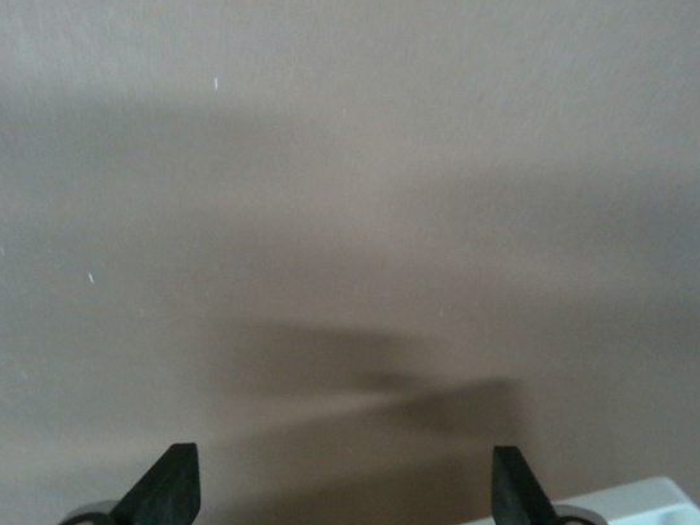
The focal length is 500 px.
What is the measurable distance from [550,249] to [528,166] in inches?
1.43

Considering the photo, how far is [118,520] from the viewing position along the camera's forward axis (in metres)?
0.113

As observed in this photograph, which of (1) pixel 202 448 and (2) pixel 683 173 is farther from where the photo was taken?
(1) pixel 202 448

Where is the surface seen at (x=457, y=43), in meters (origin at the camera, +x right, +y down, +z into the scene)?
(0.039, -0.079, 0.181)

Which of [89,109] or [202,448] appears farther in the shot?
[202,448]

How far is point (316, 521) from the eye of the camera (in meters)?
0.248

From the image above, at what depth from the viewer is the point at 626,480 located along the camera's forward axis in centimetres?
23.7

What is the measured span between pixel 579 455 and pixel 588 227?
115 millimetres

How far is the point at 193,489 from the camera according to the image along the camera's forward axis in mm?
147

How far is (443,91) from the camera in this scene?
7.31 inches

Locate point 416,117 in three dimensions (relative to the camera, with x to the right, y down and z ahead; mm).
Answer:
(25, -55, 189)

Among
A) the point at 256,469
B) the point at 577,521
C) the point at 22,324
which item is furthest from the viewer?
the point at 256,469

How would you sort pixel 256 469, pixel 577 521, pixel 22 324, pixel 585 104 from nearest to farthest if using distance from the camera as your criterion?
pixel 577 521, pixel 585 104, pixel 22 324, pixel 256 469

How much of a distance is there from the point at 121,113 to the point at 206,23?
0.046 meters

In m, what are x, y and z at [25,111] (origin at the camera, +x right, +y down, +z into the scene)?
(-0.120, -0.056, 0.193)

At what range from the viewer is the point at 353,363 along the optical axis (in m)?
0.220

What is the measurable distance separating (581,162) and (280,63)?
120 millimetres

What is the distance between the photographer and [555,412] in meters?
0.226

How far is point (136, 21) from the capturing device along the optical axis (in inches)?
7.18

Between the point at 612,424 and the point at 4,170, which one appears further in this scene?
the point at 612,424

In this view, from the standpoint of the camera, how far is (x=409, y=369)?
221 millimetres

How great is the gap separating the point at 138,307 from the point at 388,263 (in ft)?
0.354

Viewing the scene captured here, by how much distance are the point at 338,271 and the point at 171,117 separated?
3.40 inches
